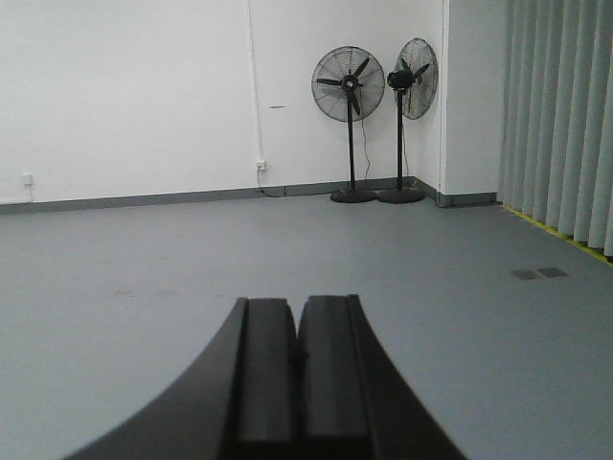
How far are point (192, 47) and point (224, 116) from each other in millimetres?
615

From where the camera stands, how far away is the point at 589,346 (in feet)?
5.663

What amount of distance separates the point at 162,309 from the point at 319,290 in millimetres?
747

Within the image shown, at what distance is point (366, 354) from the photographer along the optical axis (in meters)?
0.101

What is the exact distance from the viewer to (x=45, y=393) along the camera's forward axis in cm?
167.0

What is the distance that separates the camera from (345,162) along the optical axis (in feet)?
13.851

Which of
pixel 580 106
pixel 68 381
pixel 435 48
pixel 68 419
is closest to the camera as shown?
pixel 68 419

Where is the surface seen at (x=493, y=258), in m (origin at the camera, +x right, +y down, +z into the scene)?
(1.068, 0.272, 2.577)

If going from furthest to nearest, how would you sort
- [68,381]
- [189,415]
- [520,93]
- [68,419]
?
[520,93] > [68,381] > [68,419] > [189,415]

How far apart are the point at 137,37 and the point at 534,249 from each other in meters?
3.385

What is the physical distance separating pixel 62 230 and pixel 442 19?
3.220 m

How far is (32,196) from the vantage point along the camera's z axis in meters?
4.320

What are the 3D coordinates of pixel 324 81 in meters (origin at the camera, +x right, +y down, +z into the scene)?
(0.233, -1.046, 3.937)

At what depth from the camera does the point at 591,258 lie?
8.197ft

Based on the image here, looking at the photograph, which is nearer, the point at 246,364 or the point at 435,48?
the point at 246,364

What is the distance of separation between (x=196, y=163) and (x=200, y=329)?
2.437 metres

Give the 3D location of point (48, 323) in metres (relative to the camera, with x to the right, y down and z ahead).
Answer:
(-1.137, 0.531, 2.191)

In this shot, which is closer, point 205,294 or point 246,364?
point 246,364

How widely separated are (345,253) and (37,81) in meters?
3.101

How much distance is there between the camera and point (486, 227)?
3.070 meters

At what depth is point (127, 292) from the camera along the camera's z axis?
96.15 inches

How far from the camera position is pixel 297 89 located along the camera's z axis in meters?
4.073

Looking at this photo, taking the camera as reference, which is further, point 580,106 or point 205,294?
point 580,106
